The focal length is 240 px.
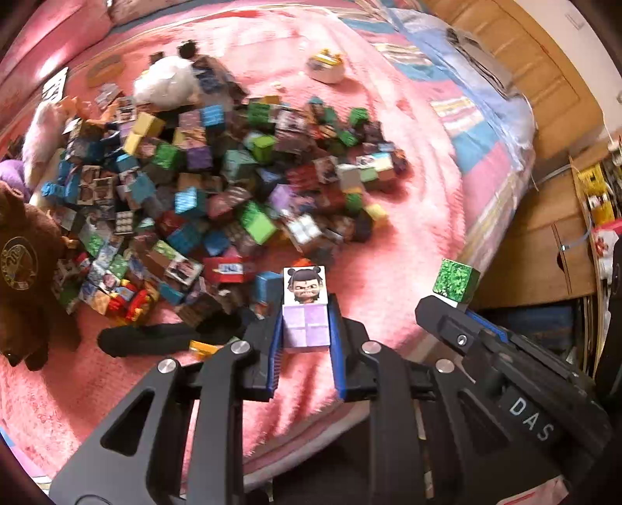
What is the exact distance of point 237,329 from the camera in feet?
0.626

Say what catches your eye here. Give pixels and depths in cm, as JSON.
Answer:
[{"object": "face-printed cube", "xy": [306, 311], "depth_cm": 10.8}]

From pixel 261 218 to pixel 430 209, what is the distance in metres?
0.191

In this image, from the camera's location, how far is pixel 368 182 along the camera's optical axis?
0.271 m

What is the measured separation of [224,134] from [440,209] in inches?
9.89

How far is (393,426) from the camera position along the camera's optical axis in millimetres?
46

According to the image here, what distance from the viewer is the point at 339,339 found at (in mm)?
87

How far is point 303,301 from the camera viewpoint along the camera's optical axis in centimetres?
11.3

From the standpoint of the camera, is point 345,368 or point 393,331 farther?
point 393,331

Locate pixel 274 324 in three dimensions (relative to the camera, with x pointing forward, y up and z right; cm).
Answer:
(9.6, -3.3, -1.4)

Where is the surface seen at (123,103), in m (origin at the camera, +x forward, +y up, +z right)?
(0.164, 0.152, -0.195)

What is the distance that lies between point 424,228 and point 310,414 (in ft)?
0.731

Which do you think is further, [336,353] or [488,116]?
[488,116]

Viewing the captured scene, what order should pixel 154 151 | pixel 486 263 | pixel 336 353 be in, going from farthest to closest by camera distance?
pixel 486 263, pixel 154 151, pixel 336 353

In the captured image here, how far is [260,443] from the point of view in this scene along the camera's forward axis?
156 mm

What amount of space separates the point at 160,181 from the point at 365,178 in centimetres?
22.1

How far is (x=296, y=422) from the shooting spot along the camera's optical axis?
0.172 meters

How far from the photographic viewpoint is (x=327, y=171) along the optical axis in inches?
8.01
